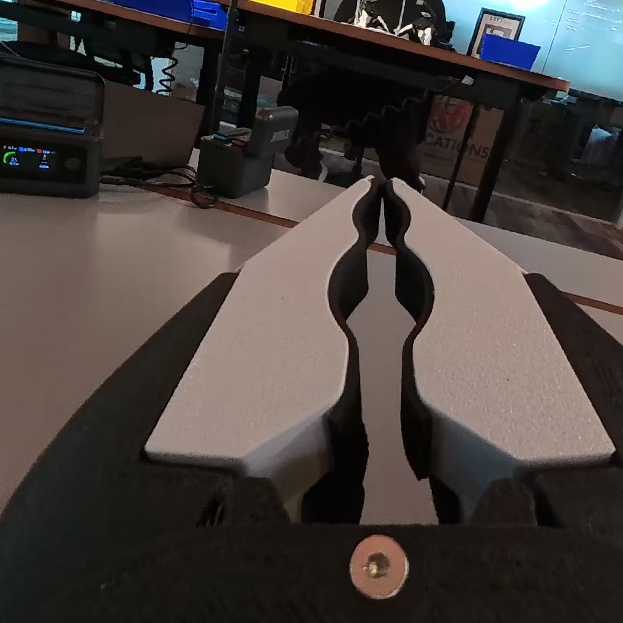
Input: What's the depth of the surface at [406, 286] in this frame?
A) 323 millimeters
B) 62 millimeters
C) 107 millimeters
D) 186 millimeters
Output: C
Input: How far does the surface at [166, 273] lie from the point of view of this shot?
A) 328 millimeters
B) 572 millimeters
Output: A
Input: How far away does the surface at [21, 372] sit from the point where this was shot?
A) 236 millimeters
B) 158 millimeters
C) 351 millimeters
Output: A
Input: How do the charger case at [41, 146] and the smaller black dock at [241, 155] compare, which is closer to the camera?
A) the smaller black dock
B) the charger case
Output: B
Input: From where this photo was taken, how far away is the surface at [462, 359]?
A) 333 millimeters
B) 78 millimeters
C) 38 millimeters
D) 161 millimeters
Output: B
